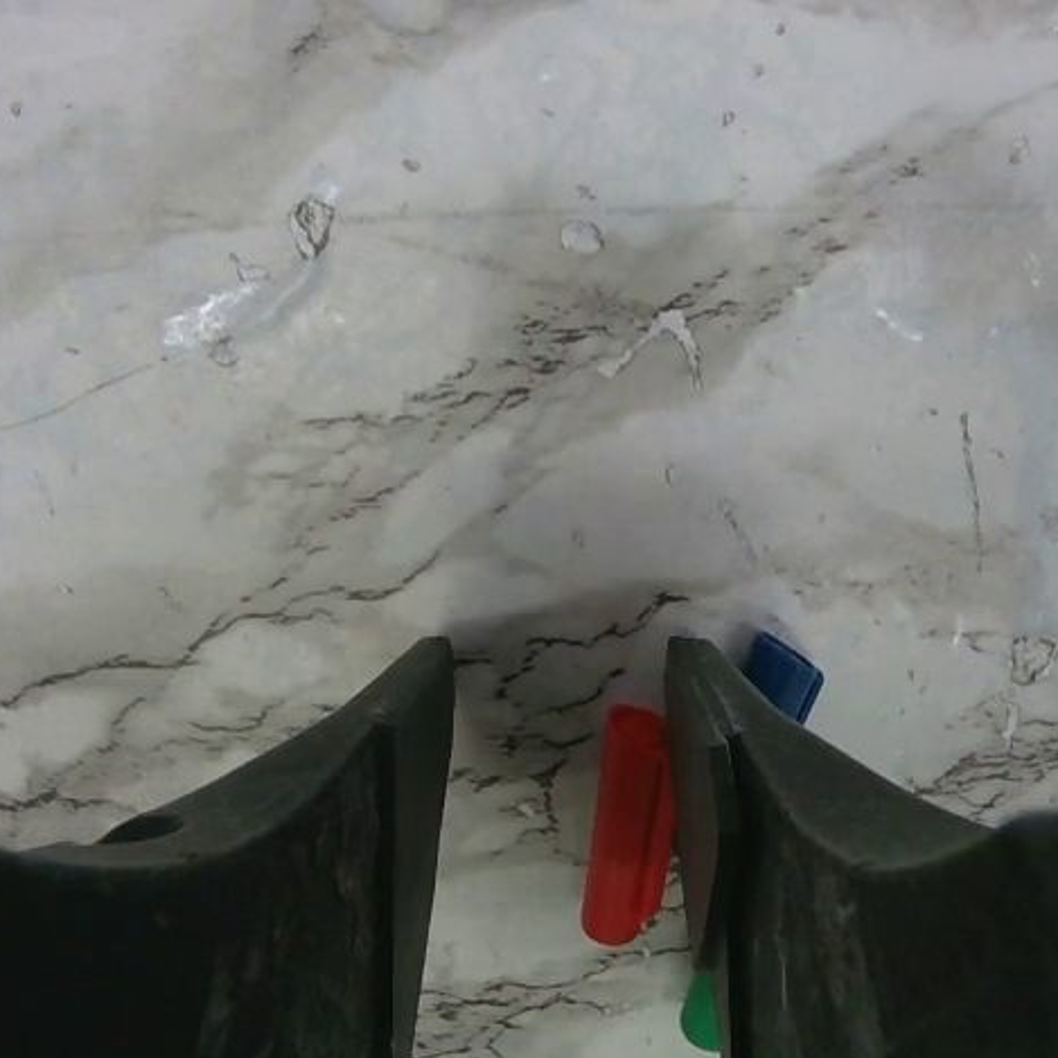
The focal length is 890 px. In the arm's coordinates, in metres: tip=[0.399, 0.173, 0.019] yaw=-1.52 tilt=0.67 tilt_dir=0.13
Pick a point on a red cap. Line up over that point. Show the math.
Red cap: at (630, 847)
Going straight down, the gripper lands at: (562, 649)
Gap right in the picture ≈ 0.012 m
Gap up in the picture ≈ -0.034 m
Picture right, in the arm's axes = (cos(yaw), sin(yaw)) = (cos(-1.52), sin(-1.52)) = (0.051, -0.999)
Picture up, in the arm's axes = (-sin(yaw), cos(yaw)) = (0.999, 0.051)
Move = gap right · picture right + gap up · picture up = 0.012 · (0.051, -0.999) + (-0.034) · (0.999, 0.051) = (-0.033, -0.014) m
Goal = tip + move = (0.399, 0.173) + (-0.033, -0.014) = (0.366, 0.159) m
Distance to move = √((-0.033)² + (-0.014)²) = 0.036 m
Lined up to begin with (within 0.02 m)? 0.036 ≥ 0.02, so no
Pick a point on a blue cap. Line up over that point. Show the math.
Blue cap: at (790, 682)
Going straight down, the gripper lands at: (562, 649)
Gap right in the picture ≈ 0.039 m
Gap up in the picture ≈ -0.004 m
Picture right, in the arm's axes = (cos(yaw), sin(yaw)) = (cos(-1.52), sin(-1.52)) = (0.051, -0.999)
Picture up, in the arm's axes = (-sin(yaw), cos(yaw)) = (0.999, 0.051)
Move = gap right · picture right + gap up · picture up = 0.039 · (0.051, -0.999) + (-0.004) · (0.999, 0.051) = (-0.002, -0.039) m
Goal = tip + move = (0.399, 0.173) + (-0.002, -0.039) = (0.397, 0.134) m
Distance to move = √((-0.002)² + (-0.039)²) = 0.039 m
Lined up to begin with (within 0.02 m)? 0.039 ≥ 0.02, so no
